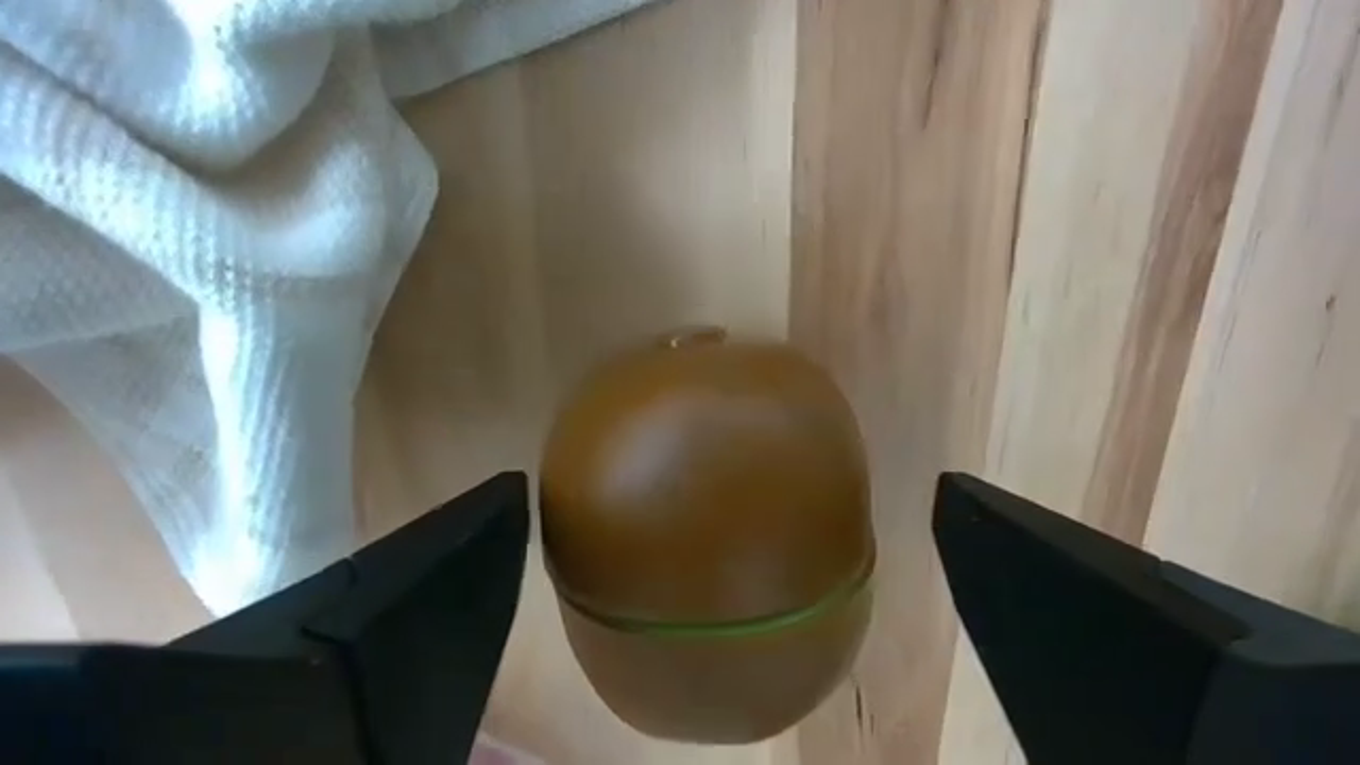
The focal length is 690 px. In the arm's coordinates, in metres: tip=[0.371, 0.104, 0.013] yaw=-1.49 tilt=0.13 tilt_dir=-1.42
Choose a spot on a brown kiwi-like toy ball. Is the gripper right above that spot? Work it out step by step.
Brown kiwi-like toy ball: pixel (706, 474)
Going straight down, the gripper lands at: (747, 508)
Error right in the picture: about -0.009 m
Error up in the picture: about 0.012 m
Picture right, in the arm's axes = (cos(yaw), sin(yaw)) = (cos(-1.49), sin(-1.49)) = (0.081, -0.997)
Picture up, in the arm's axes = (-sin(yaw), cos(yaw)) = (0.997, 0.081)
Move = error right * picture right + error up * picture up = -0.009 * (0.081, -0.997) + 0.012 * (0.997, 0.081) = (0.011, 0.010) m
Target = tip + move = (0.371, 0.104) + (0.011, 0.010) = (0.382, 0.114) m
Distance to move = sqrt(0.011^2 + 0.010^2) = 0.015 m
Lined up (within 0.02 m)? 0.015 < 0.02, so yes
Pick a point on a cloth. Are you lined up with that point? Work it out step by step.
Cloth: pixel (219, 181)
Going straight down, the gripper lands at: (747, 508)
Error right in the picture: about -0.063 m
Error up in the picture: about 0.051 m
Picture right, in the arm's axes = (cos(yaw), sin(yaw)) = (cos(-1.49), sin(-1.49)) = (0.081, -0.997)
Picture up, in the arm's axes = (-sin(yaw), cos(yaw)) = (0.997, 0.081)
Move = error right * picture right + error up * picture up = -0.063 * (0.081, -0.997) + 0.051 * (0.997, 0.081) = (0.046, 0.067) m
Target = tip + move = (0.371, 0.104) + (0.046, 0.067) = (0.417, 0.171) m
Distance to move = sqrt(0.046^2 + 0.067^2) = 0.081 m
Lined up (within 0.02 m)? 0.081 >= 0.02, so no
